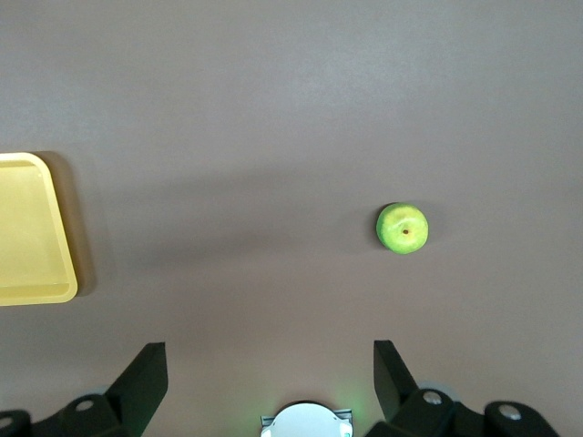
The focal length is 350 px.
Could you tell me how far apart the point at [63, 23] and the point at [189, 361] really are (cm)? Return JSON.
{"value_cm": 60.9}

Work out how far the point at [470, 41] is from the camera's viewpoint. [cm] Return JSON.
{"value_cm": 52.3}

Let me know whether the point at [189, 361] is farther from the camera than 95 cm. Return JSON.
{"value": false}

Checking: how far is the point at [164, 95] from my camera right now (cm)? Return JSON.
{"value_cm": 54.8}

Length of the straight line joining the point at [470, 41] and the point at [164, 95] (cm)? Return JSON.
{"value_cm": 47.3}

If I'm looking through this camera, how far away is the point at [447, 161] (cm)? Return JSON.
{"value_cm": 57.5}

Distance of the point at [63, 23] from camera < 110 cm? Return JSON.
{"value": true}

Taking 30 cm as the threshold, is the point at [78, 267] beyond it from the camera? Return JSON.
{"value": true}

